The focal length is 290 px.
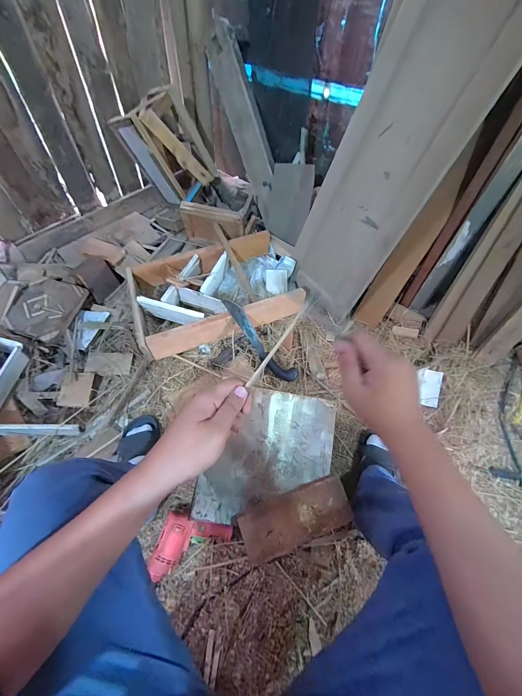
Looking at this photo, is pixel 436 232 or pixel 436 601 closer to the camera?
pixel 436 601

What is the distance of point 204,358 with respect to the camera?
3.303ft

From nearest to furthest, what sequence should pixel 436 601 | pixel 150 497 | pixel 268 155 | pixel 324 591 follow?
pixel 150 497 → pixel 436 601 → pixel 324 591 → pixel 268 155

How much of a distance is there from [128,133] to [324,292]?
102.4cm

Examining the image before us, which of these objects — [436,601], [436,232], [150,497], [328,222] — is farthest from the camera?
[328,222]

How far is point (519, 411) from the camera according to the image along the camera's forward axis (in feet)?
2.919

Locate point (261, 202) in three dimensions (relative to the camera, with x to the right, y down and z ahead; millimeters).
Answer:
(3, -667, 1311)

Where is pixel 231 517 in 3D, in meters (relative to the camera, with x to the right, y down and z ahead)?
(-0.066, 0.378, 0.640)

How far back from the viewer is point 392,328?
1063mm

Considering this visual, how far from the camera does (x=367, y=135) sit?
85.1 cm

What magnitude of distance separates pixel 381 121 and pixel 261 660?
1.407 metres

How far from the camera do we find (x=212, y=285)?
1.086 meters

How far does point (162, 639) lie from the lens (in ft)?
1.197

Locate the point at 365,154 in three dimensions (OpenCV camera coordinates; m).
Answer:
(0.318, -0.587, 0.869)

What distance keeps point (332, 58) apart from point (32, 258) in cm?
142.9

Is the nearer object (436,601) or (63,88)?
(436,601)

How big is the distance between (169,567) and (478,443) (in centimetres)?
93.2

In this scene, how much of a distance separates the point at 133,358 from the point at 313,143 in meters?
1.238

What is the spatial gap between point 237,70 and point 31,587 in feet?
5.044

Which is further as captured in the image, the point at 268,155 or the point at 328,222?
the point at 268,155

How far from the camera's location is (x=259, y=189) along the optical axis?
50.92 inches

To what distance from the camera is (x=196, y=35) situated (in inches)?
44.89

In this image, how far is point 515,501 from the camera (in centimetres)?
79.3
